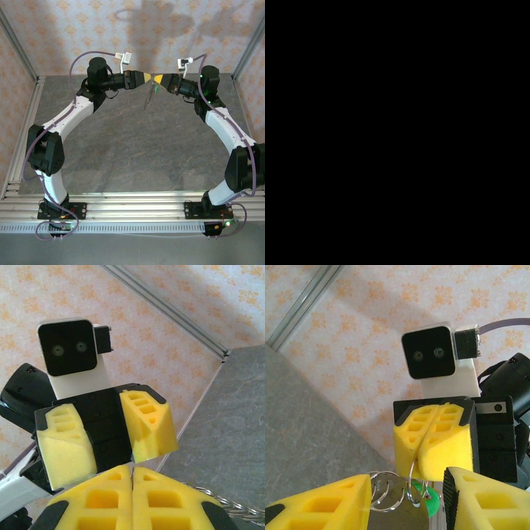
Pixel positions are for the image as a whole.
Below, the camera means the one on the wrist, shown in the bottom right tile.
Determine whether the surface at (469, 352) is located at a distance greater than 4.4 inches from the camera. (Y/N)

Y

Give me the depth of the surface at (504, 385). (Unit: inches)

About 9.0 inches

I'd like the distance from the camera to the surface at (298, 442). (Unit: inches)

About 20.1 inches

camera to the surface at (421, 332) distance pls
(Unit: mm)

About 172 millimetres

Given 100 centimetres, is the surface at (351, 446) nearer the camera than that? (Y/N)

Y

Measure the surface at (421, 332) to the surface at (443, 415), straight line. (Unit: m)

About 0.070 metres

